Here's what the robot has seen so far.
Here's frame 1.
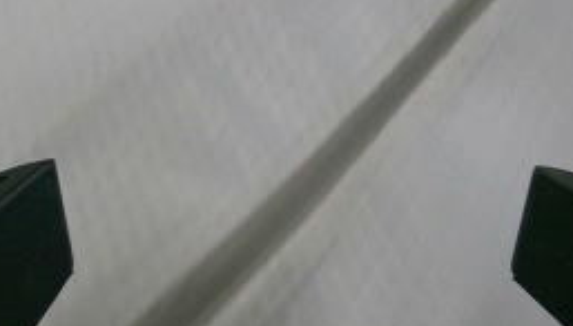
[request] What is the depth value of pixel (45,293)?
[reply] 0.081 m
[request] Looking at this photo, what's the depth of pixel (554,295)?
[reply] 0.088 m
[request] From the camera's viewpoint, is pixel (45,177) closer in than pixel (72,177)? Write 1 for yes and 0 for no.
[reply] 1
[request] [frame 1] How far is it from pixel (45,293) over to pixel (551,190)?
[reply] 0.092 m
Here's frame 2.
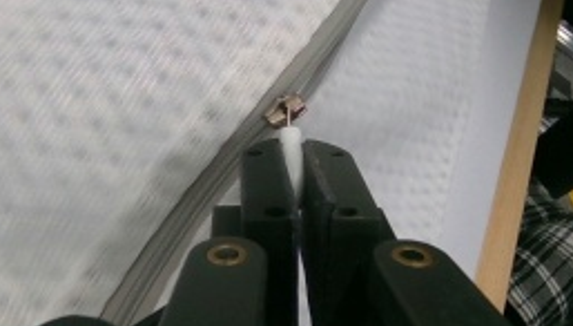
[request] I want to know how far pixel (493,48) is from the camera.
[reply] 0.252 m
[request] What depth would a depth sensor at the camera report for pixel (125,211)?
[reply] 0.136 m
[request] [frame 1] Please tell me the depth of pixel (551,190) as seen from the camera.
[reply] 0.089 m
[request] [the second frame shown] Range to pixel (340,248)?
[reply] 0.082 m
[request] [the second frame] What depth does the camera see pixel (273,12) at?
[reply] 0.192 m
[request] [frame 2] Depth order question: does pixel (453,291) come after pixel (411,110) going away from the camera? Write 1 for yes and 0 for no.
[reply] 0
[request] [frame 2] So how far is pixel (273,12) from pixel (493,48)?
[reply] 0.125 m
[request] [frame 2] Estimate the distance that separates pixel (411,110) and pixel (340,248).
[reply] 0.136 m
